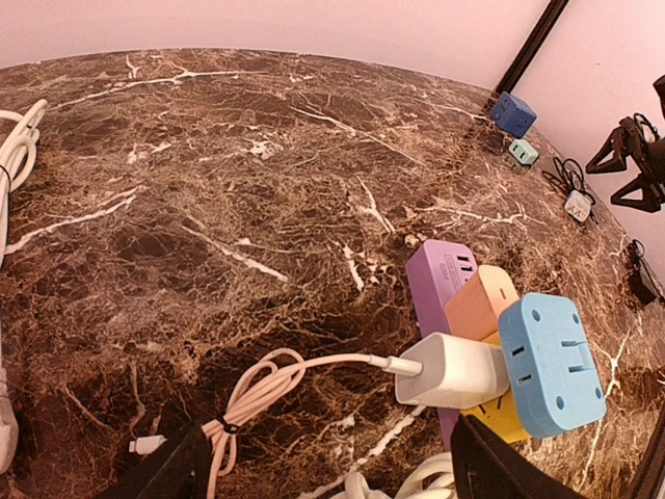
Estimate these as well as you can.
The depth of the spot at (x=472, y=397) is 150 mm.
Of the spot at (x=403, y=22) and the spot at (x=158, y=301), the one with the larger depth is the spot at (x=403, y=22).
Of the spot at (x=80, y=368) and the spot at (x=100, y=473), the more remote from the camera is the spot at (x=80, y=368).
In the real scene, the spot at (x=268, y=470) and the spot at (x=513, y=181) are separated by 481 mm, point to point.
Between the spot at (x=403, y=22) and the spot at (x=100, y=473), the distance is 734 mm.
